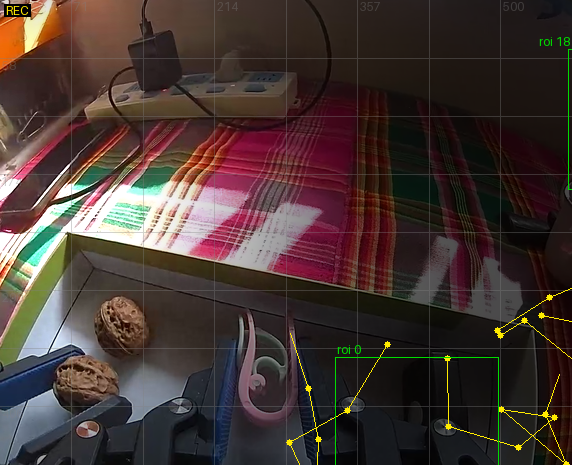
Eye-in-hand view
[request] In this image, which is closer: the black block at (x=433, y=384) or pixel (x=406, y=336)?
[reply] The black block at (x=433, y=384)
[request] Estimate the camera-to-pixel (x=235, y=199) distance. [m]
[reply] 0.200 m
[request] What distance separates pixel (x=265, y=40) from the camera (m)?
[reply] 0.328 m
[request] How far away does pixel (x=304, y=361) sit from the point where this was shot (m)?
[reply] 0.099 m
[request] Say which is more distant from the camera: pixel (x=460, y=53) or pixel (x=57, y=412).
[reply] Pixel (x=460, y=53)
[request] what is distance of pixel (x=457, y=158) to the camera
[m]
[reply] 0.243 m
